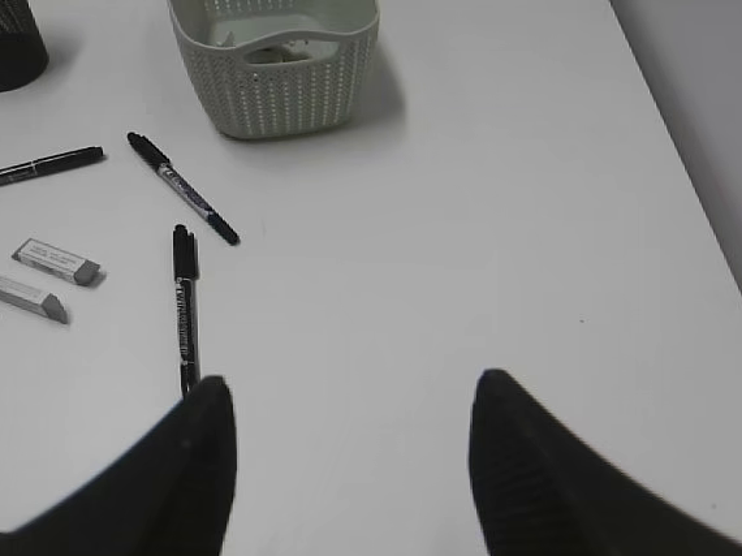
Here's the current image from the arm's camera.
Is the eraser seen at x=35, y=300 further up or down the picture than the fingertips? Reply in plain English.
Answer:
The eraser seen at x=35, y=300 is further up in the picture.
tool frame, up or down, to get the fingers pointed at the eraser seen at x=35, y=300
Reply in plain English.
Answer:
In the end effector's frame, the vertical direction toward the eraser seen at x=35, y=300 is down.
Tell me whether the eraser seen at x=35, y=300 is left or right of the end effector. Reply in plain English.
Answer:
Relative to my fingers, the eraser seen at x=35, y=300 is on my left.
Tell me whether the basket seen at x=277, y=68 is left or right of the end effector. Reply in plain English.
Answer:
Relative to my fingers, the basket is on my left.
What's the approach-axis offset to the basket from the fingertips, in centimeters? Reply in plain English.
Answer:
Along the tool axis, the basket sits beyond the tool tip by 37.6 centimeters.
